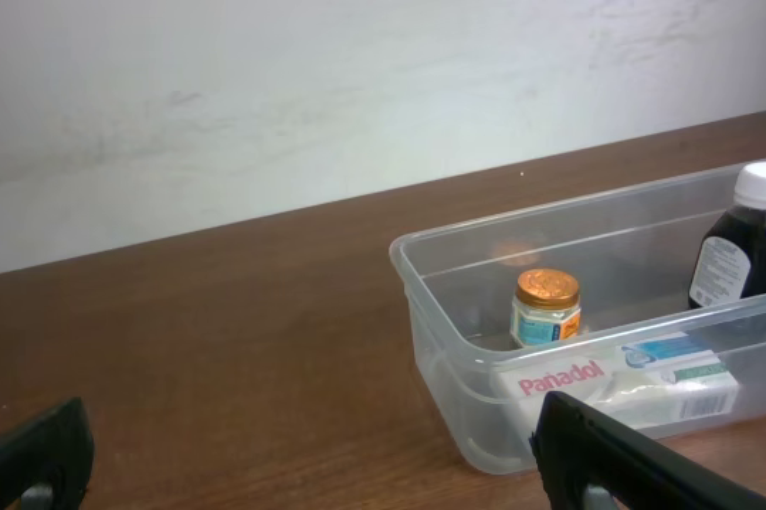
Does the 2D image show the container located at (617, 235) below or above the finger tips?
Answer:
Above
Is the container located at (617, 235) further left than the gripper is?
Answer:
No
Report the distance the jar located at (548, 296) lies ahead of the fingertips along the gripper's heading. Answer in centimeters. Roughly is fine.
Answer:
19 centimeters
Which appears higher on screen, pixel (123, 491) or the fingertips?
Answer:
The fingertips
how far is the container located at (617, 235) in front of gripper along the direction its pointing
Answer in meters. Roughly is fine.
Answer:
0.24 meters
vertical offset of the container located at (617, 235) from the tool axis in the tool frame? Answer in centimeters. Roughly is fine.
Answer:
Down 6 centimeters
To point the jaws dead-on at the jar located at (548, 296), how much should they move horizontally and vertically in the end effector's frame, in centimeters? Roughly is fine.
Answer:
Right 15 centimeters; down 9 centimeters
